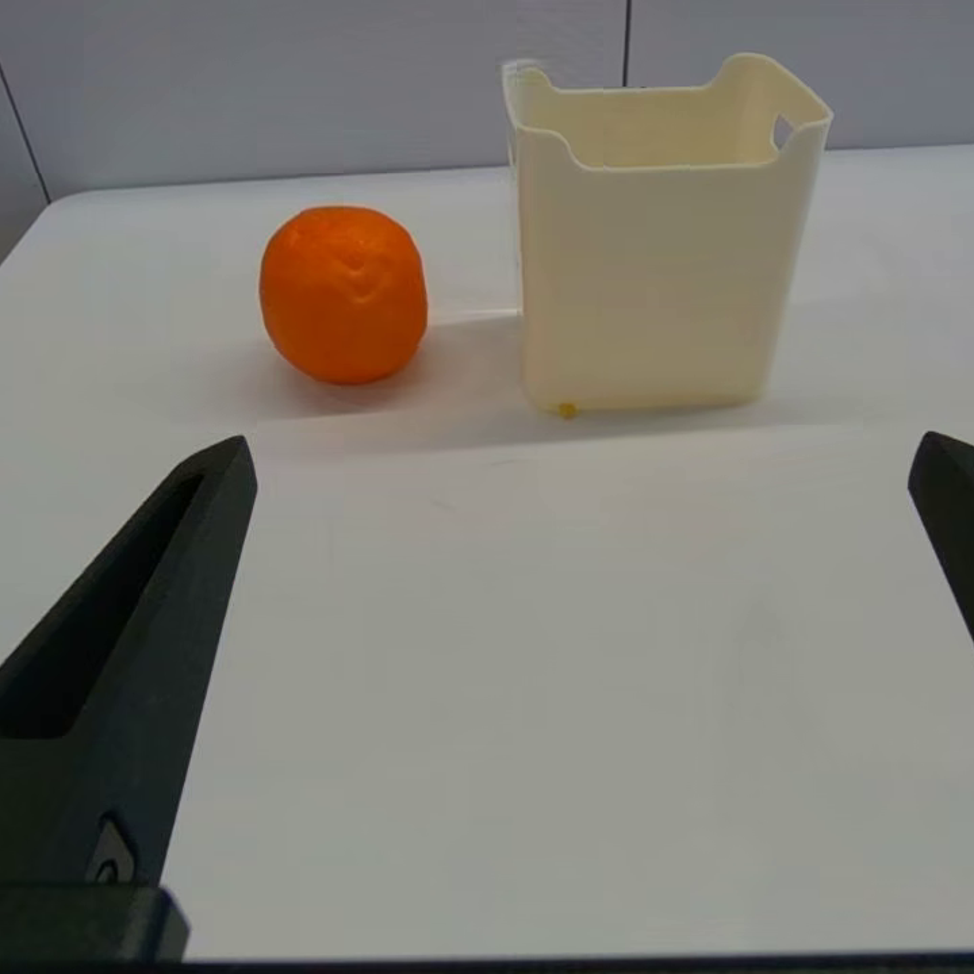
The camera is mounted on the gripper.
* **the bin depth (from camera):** 13.1 inches
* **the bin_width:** 4.3 inches
